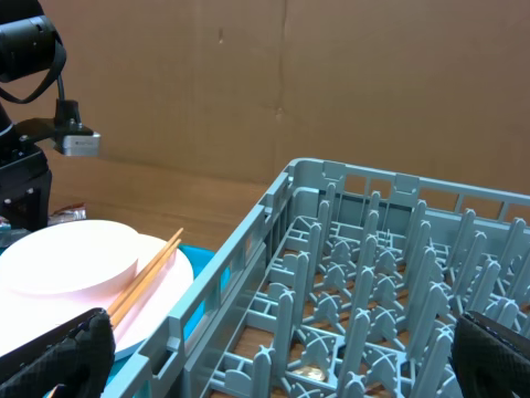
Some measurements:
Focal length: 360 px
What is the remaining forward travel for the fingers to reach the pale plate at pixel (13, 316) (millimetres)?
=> 157 mm
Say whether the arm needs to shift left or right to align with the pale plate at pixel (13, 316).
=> left
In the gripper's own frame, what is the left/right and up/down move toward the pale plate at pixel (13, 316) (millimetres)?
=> left 227 mm, down 145 mm
